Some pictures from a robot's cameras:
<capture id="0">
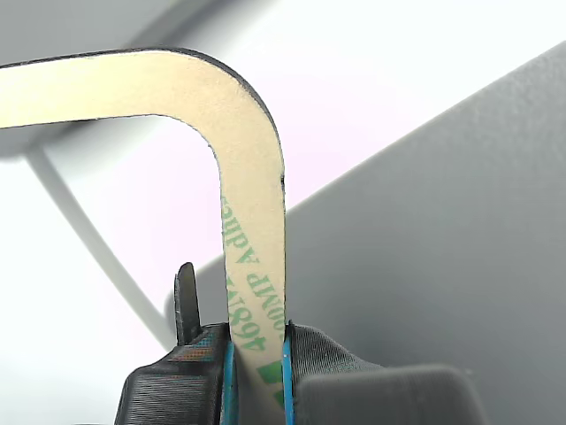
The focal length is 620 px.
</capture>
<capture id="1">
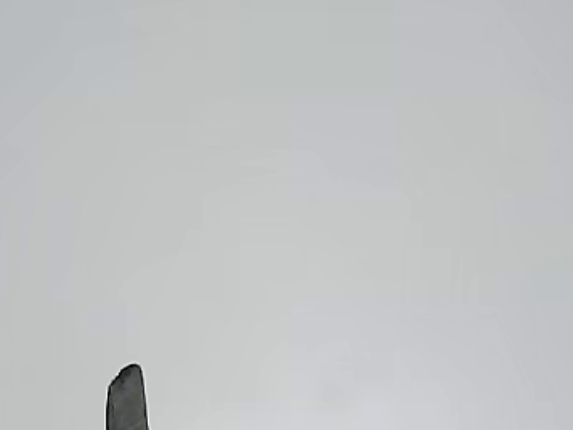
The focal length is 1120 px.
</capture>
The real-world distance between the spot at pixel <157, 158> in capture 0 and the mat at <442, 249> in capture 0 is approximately 12.5 cm.
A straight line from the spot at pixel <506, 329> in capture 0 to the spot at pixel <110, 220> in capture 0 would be 18.3 cm long.
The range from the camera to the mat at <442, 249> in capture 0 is 24.5 cm.
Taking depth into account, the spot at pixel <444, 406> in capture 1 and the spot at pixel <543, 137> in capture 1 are 9.0 cm apart.
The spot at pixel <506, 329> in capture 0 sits 25.1 cm from the camera.
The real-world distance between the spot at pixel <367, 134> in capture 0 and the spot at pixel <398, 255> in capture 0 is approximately 5.2 cm.
